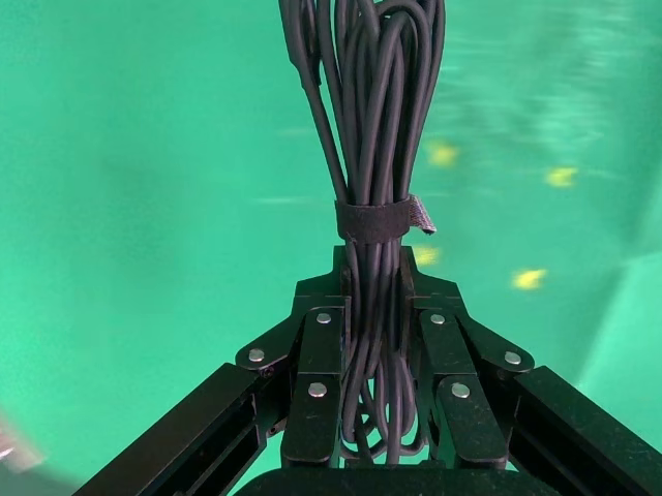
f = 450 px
- Which is closer to where the photo was taken from, the spot at pixel 642,176 or the narrow dark fabric strap at 380,219?
- The narrow dark fabric strap at 380,219
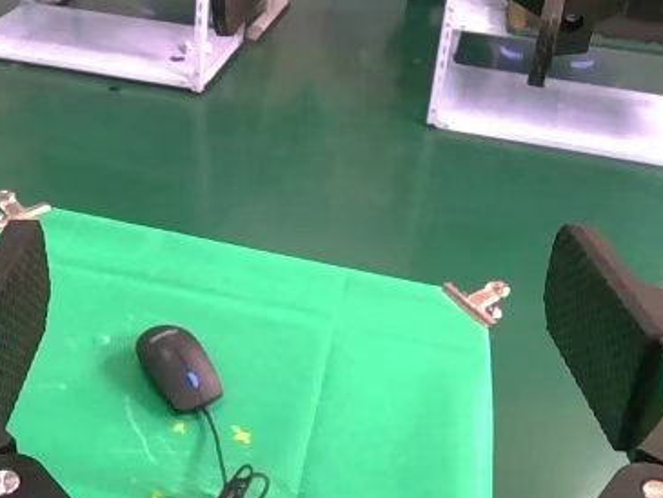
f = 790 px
- Which is closer to where the photo was taken from, the spot at pixel 262,435 or the spot at pixel 98,264?
- The spot at pixel 262,435
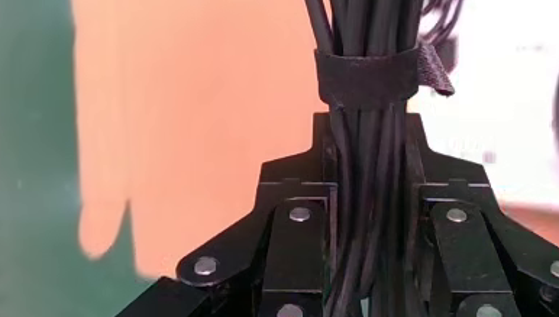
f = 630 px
- Which is closer to where the photo was taken from, the spot at pixel 120,149 or the spot at pixel 400,32?
- The spot at pixel 400,32
